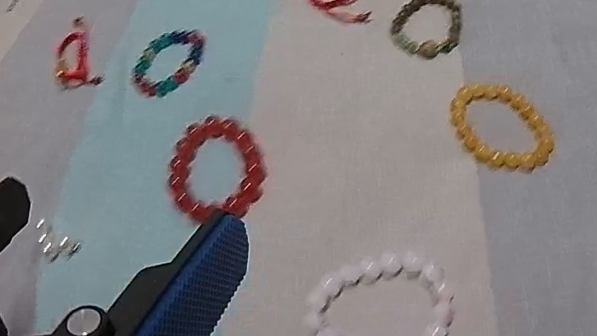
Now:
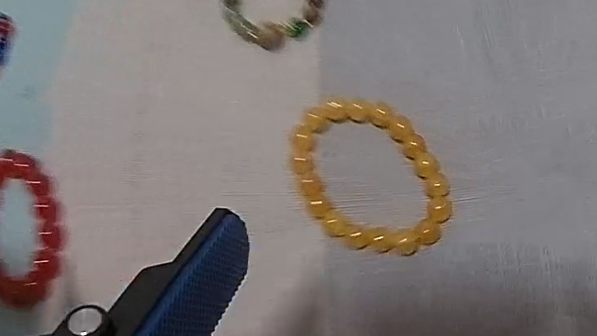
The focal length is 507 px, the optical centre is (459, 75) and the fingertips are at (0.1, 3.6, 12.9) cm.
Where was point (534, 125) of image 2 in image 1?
out of view
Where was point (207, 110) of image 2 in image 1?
[388, 92]
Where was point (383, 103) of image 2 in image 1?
[506, 86]
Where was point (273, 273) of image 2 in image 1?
[440, 183]
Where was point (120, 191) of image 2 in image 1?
[321, 141]
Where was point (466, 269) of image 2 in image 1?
[567, 178]
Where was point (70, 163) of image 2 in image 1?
[273, 125]
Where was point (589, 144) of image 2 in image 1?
out of view
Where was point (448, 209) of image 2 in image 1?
[552, 143]
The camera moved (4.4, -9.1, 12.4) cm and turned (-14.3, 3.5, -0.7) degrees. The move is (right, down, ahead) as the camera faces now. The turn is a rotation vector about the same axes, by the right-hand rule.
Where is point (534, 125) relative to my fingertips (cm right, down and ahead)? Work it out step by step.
In image 1: out of view, so can't triangulate
Depth: about 21.8 cm
Right of the camera = (x - centre x) * depth / focal length = (534 - 459) * 21.8 / 507 = 3.2 cm
Down from the camera = (y - centre y) * depth / focal length = (125 - 75) * 21.8 / 507 = 2.1 cm
Offset = (right, down, depth) - fingertips = (3.2, 2.1, 21.8) - (0.1, 3.6, 12.9) = (3.1, -1.5, 8.9) cm
If I closed now, would that point be between the fingertips? no
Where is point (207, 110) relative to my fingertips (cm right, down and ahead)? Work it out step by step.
In image 1: (388, 92)
Lens distortion: large, but it has little effect on this depth
Without the rotation = (388, 92) rotated by (14.3, -3.5, 0.7) degrees = (354, -38)
Disparity in y = -38 - 110 = -148 px
Pixels from centre = -38 - 75 = -113 px
Depth = (focal length * move down - pixels from centre * move ahead) / disparity = (507 * (-9.1) - (-113) * 12.4) / (-148) = (-4613.7 - (-1401.2)) / (-148) = -3212.5 / (-148) = 21.7 cm
Right of the camera: about -11.8 cm
Down from the camera: about 1.6 cm
Offset = (right, down, depth) - fingertips = (-11.8, 1.6, 21.7) - (0.1, 3.6, 12.9) = (-11.9, -2.0, 8.8) cm
If I closed now, would that point be between the fingertips? no
